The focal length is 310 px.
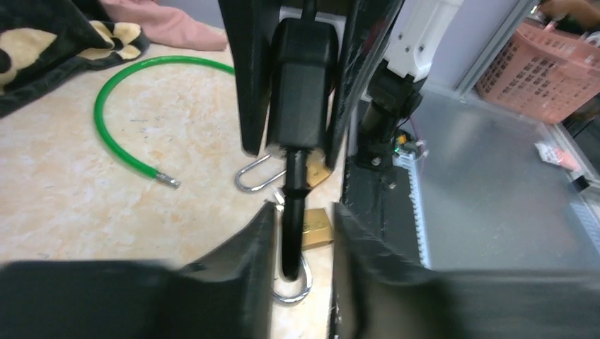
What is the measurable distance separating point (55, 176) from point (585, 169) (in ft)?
3.316

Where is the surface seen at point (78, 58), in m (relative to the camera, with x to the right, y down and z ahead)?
(-0.366, -0.179, 0.489)

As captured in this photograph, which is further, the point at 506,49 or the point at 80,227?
the point at 506,49

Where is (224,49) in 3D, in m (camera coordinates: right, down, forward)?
(-0.175, -0.261, 0.664)

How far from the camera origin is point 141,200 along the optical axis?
38.2 centimetres

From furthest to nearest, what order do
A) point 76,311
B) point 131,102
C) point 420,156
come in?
point 420,156 → point 131,102 → point 76,311

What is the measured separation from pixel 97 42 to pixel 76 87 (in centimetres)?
9.1

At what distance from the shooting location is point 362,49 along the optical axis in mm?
104

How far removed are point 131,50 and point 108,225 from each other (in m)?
0.365

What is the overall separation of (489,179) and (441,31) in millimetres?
324

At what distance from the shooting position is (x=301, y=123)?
11.0 centimetres

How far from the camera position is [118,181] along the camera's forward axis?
1.283 feet

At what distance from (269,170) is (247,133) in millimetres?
345

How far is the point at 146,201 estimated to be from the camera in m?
0.383

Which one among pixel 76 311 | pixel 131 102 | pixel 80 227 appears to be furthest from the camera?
pixel 131 102

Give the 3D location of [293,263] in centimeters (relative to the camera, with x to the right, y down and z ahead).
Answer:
(-0.4, 3.7, 11.9)

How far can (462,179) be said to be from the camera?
1.879 ft

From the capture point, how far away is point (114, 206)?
14.47 inches

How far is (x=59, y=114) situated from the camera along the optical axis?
0.438 metres

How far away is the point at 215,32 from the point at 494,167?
2.162 ft

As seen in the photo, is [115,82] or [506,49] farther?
[506,49]

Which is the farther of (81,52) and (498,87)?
(498,87)

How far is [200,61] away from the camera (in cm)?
60.4
